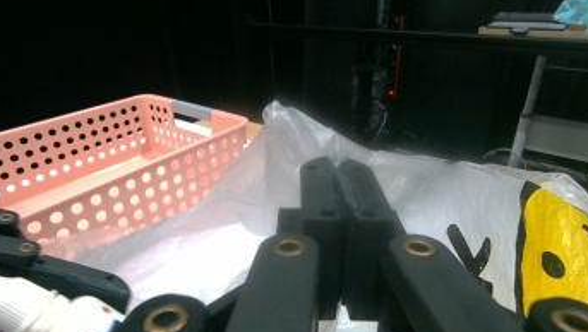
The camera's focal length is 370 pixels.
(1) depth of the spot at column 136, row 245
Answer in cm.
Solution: Approximately 30 cm.
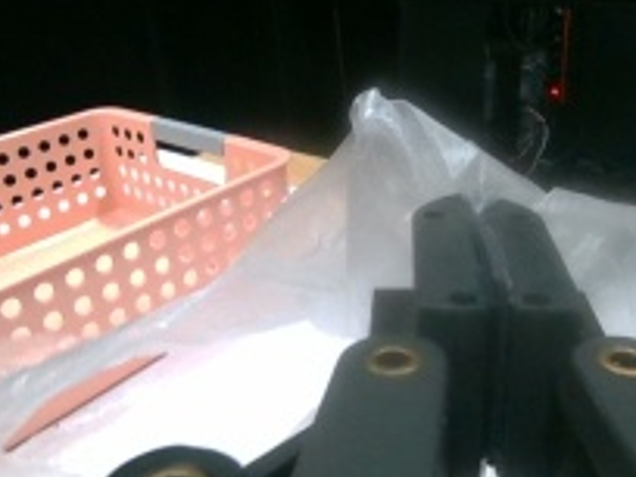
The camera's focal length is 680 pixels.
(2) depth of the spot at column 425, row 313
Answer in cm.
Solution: Approximately 8 cm.
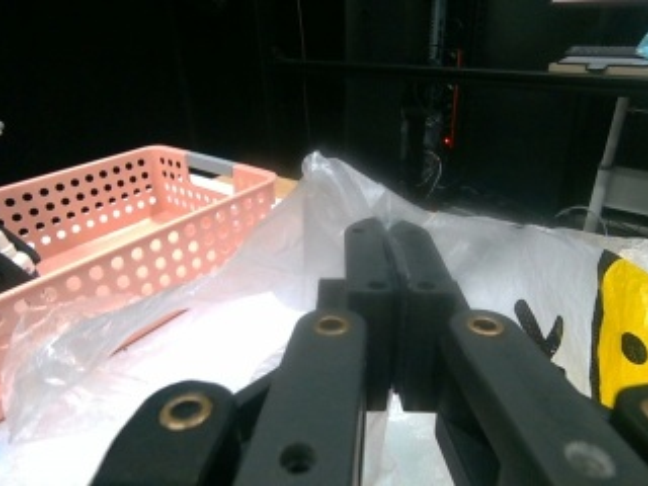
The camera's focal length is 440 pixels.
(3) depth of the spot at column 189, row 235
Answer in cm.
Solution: Approximately 35 cm.
